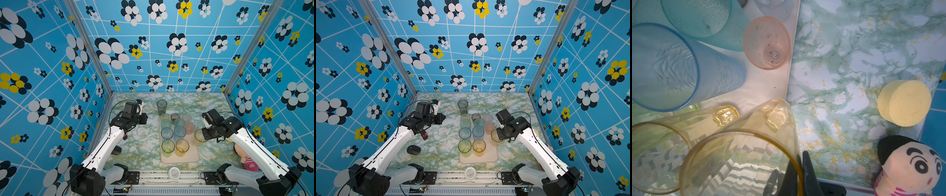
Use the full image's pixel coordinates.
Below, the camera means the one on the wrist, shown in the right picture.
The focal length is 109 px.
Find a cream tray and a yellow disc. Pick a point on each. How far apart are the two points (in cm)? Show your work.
Cream tray: pixel (764, 85), depth ≈ 25.4 cm
Yellow disc: pixel (904, 103), depth ≈ 24.4 cm
Difference in the image plane ≈ 31.4 cm
Depth difference = 25.4 - 24.4 = 1.0 cm
Straight-line distance = √(difference in the image plane² + depth difference²) = √(31.4² + 1.0²) = 31.4 cm
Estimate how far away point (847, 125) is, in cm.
28.2
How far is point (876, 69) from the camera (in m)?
0.268
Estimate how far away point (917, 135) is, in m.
0.297
